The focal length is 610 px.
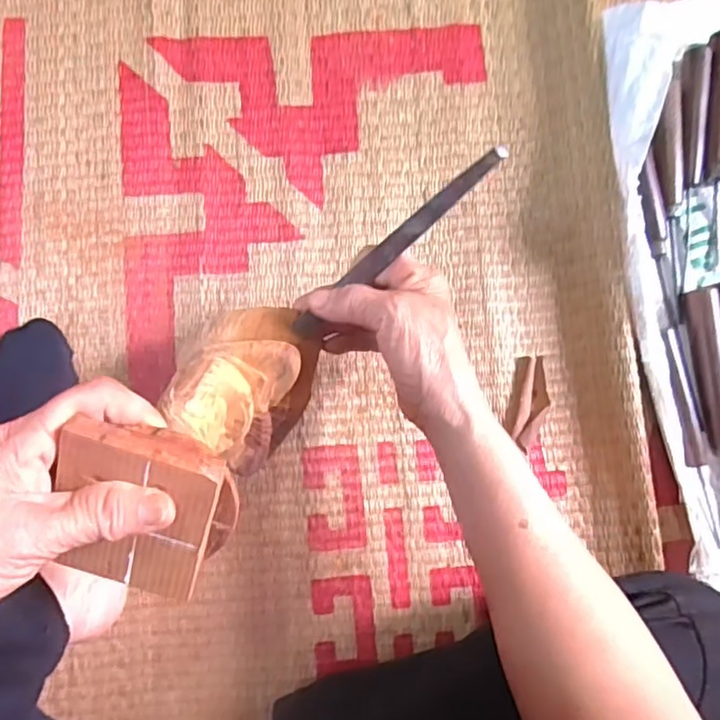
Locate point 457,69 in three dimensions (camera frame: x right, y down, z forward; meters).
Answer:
(0.076, -0.227, 0.478)

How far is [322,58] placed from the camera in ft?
1.581

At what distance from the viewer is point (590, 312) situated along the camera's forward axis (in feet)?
1.477

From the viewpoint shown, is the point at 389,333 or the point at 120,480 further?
the point at 389,333

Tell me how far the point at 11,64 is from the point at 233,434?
0.349m

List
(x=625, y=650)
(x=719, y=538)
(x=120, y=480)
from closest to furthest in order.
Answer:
(x=120, y=480) → (x=625, y=650) → (x=719, y=538)

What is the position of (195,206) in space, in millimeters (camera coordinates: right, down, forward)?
(-126, -117, 468)

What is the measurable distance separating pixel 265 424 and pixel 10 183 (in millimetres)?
281

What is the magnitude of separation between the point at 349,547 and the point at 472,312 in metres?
0.197

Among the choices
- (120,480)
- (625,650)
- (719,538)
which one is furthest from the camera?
(719,538)

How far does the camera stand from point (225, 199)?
18.52 inches

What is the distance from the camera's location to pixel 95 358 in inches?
18.02

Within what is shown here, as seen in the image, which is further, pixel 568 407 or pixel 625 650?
pixel 568 407

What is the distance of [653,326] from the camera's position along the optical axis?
17.16 inches

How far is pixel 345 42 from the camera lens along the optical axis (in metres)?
0.482

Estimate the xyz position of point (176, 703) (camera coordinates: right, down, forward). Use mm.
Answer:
(-130, 243, 433)

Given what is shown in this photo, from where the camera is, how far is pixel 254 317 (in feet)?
1.295

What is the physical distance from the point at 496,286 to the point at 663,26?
0.214 m

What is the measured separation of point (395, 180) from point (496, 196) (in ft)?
0.258

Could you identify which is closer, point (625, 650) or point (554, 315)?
point (625, 650)

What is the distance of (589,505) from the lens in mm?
454

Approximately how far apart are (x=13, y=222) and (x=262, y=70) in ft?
0.736

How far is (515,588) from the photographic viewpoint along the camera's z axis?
31.9 cm
